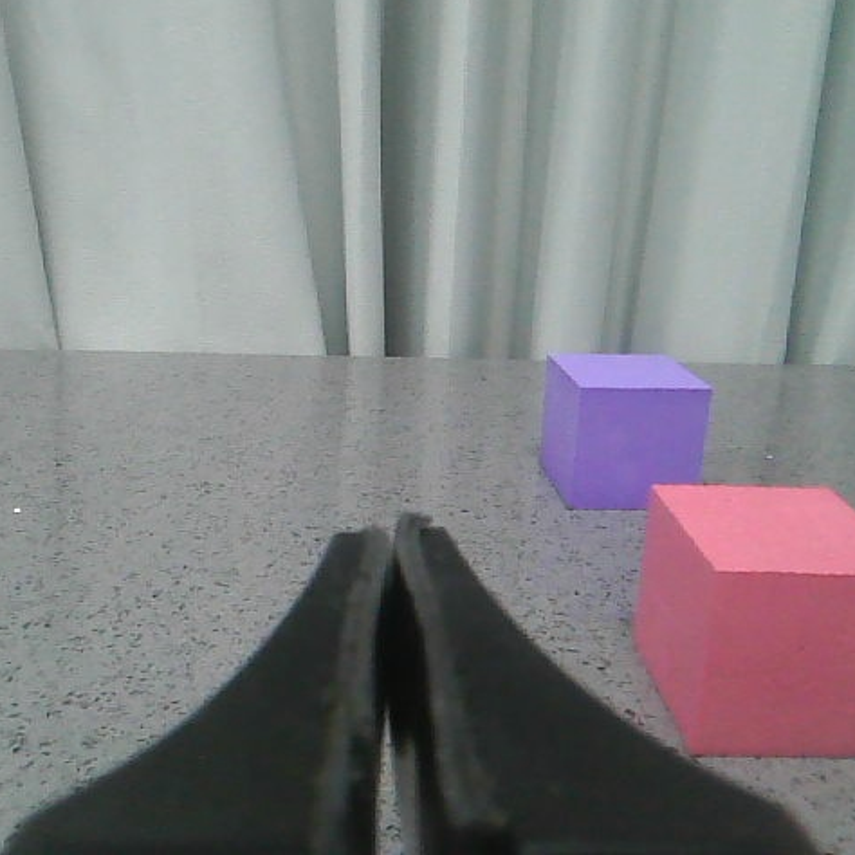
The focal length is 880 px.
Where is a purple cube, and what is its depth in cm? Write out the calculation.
Location: (625, 417)
Edge pixels: (544, 430), (706, 434)
Span in the image = sqrt((706 - 544)^2 + (434 - 430)^2) = 162 px
Real span ≈ 7.8 cm
Distance = focal length * real span / span in the image = 880 * 7.8 / 162 = 42.4 cm
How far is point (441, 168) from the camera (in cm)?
63.5
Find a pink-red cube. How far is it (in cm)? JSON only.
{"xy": [780, 619], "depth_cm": 24.1}
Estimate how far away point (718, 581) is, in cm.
23.9
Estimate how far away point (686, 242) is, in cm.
66.5
